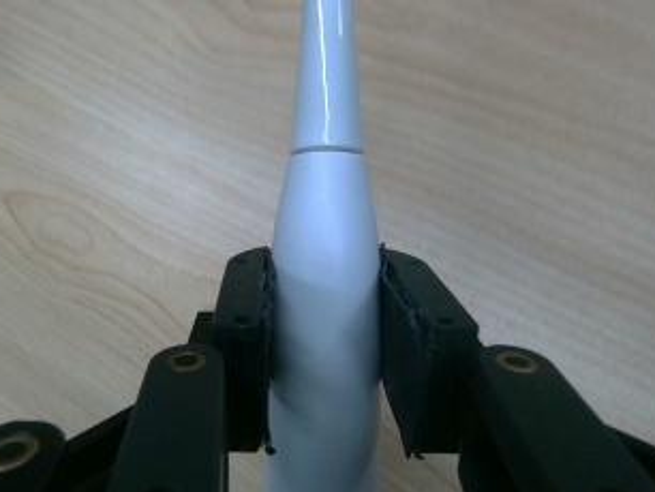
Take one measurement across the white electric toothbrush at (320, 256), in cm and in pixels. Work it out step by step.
Physical size ≈ 2.2 cm
Edge pixels: (271, 255), (378, 258)
Size in pixels = √((378 - 271)² + (258 - 255)²) = 107 px
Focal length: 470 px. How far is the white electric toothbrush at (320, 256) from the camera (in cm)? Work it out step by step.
Distance = focal length × physical size / size in pixels = 470 × 2.2 / 107 = 9.7 cm
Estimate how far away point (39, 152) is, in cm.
18.9
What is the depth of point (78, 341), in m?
0.168
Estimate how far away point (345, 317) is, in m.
0.092
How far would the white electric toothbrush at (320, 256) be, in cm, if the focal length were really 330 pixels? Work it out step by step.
Distance = focal length × physical size / size in pixels = 330 × 2.2 / 107 = 6.8 cm
